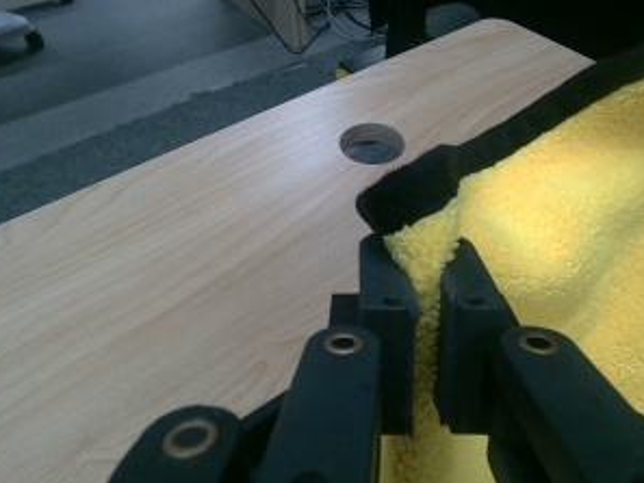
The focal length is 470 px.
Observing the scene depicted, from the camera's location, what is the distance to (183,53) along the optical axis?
5.146ft

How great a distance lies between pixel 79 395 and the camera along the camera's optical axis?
24.0 centimetres

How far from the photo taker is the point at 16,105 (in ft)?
4.634

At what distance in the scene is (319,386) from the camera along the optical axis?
6.3 centimetres

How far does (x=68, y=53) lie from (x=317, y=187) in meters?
1.602

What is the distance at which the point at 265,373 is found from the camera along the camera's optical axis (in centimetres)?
24.2

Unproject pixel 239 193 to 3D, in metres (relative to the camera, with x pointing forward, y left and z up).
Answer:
(0.326, 0.055, 0.032)

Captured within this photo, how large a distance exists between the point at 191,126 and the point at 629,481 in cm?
137.6

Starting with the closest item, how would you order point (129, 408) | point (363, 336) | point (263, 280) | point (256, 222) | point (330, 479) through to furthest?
point (330, 479), point (363, 336), point (129, 408), point (263, 280), point (256, 222)

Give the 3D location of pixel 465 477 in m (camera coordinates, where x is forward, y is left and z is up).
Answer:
(0.094, -0.029, -0.048)

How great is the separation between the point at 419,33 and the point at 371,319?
1.533 m

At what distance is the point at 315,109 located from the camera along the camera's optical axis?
0.385 m

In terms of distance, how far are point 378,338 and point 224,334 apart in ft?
0.649

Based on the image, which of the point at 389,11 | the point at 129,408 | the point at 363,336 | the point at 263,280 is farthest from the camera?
the point at 389,11

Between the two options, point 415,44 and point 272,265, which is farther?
point 415,44

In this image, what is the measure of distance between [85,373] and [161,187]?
0.135 metres

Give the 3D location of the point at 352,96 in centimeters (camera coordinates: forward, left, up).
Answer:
(39.6, -2.6, 12.2)

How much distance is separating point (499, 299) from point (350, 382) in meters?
0.031

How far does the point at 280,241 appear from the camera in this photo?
0.297 meters

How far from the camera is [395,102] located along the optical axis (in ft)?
1.273

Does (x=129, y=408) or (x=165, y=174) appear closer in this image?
(x=129, y=408)

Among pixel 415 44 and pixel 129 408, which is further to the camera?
pixel 415 44

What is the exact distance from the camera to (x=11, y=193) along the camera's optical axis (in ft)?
3.870
